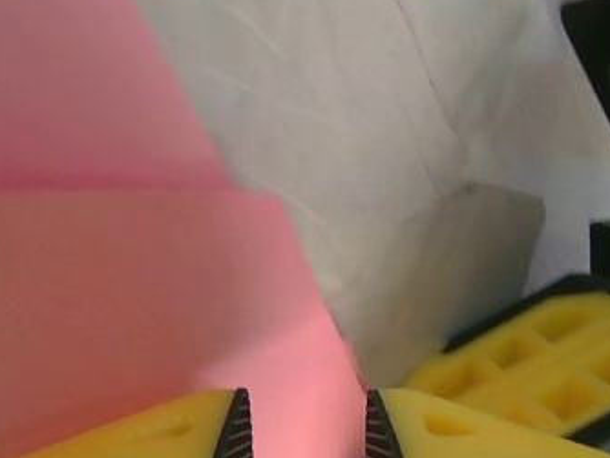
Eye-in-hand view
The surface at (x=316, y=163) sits 0.116 m from the camera.
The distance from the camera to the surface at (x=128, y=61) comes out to 0.087 m.
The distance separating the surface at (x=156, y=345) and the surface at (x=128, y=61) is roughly 0.039 m.
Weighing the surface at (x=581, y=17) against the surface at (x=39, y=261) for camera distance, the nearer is the surface at (x=39, y=261).
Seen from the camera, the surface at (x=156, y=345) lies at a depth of 0.101 m.
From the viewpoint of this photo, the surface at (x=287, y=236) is 0.116 m away.
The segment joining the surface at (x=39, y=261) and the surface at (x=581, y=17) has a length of 0.113 m.
